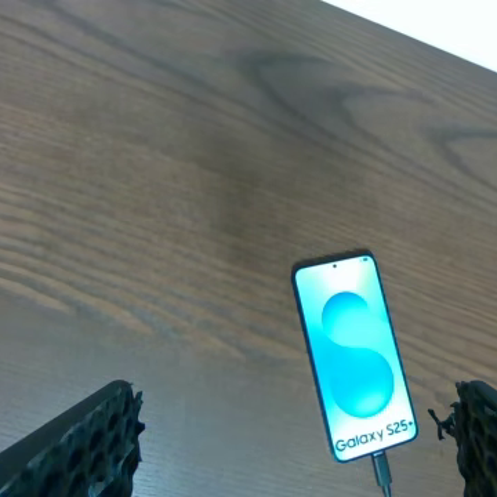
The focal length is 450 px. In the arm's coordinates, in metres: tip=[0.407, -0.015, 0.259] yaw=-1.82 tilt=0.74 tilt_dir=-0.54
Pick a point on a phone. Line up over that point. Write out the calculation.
Phone: pixel (365, 398)
Spot straight below the gripper: (204, 375)
Offset right in the image: about 0.127 m
Offset up in the image: about -0.018 m
Image right, in the arm's axes = (cos(yaw), sin(yaw)) = (cos(-1.82), sin(-1.82)) = (-0.247, -0.969)
Image up, in the arm's axes = (-sin(yaw), cos(yaw)) = (0.969, -0.247)
Move = offset right * image right + offset up * image up = 0.127 * (-0.247, -0.969) + (-0.018) * (0.969, -0.247) = (-0.049, -0.119) m
Goal = tip + move = (0.407, -0.015) + (-0.049, -0.119) = (0.358, -0.134) m
Length of the move = sqrt((-0.049)^2 + (-0.119)^2) = 0.129 m
Lined up to begin with (within 0.02 m)? 0.129 >= 0.02, so no
